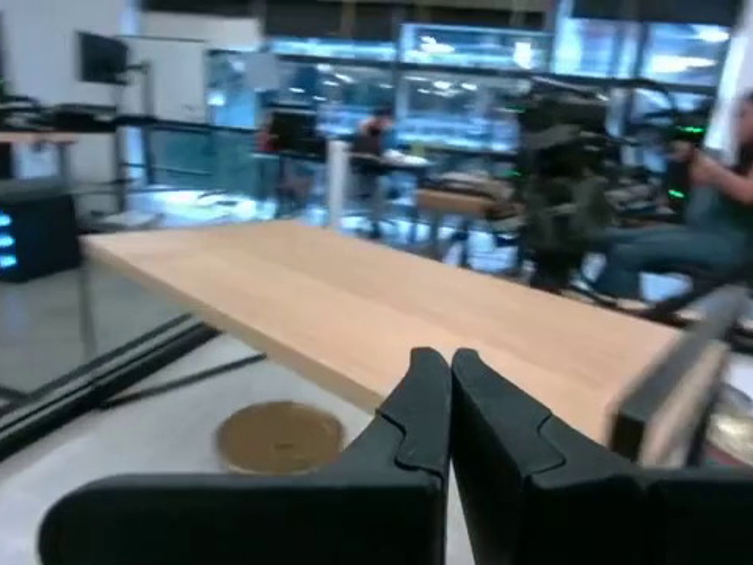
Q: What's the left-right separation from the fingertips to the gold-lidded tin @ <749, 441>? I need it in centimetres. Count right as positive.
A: 25.7
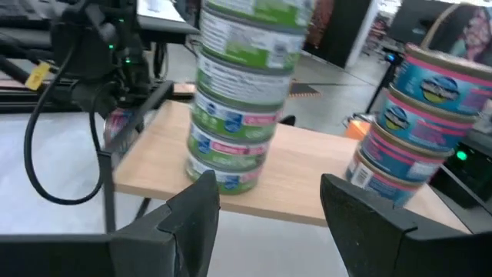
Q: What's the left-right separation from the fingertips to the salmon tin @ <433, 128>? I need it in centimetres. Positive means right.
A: 16.0
